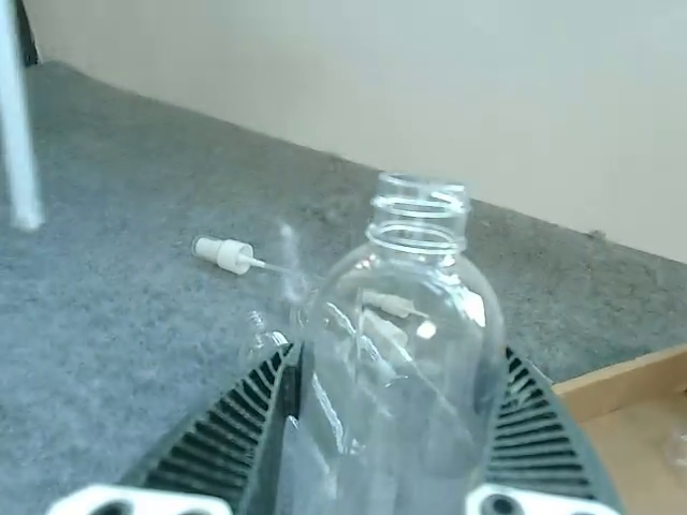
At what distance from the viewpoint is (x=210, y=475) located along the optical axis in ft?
0.27

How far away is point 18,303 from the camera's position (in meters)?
0.32

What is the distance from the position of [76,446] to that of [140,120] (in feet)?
1.34

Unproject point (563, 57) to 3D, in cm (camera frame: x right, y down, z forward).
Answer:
(16.3, -15.9, 38.4)

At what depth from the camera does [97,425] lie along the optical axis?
254mm

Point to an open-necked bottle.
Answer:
(400, 321)

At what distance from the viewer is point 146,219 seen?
0.40 meters

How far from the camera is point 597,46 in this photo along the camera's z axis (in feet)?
1.21

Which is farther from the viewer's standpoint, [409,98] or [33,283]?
[409,98]

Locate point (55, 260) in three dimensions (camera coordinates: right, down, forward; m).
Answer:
(-0.218, 0.001, 0.353)

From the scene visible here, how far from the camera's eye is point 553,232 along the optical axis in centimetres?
44.0

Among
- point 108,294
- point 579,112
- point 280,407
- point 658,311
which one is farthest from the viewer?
point 579,112

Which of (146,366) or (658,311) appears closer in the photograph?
(146,366)

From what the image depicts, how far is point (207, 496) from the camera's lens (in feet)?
0.26

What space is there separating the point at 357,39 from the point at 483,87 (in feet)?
0.41

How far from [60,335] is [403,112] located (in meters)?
0.34

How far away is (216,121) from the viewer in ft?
1.85

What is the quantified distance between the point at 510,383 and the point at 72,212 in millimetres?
402
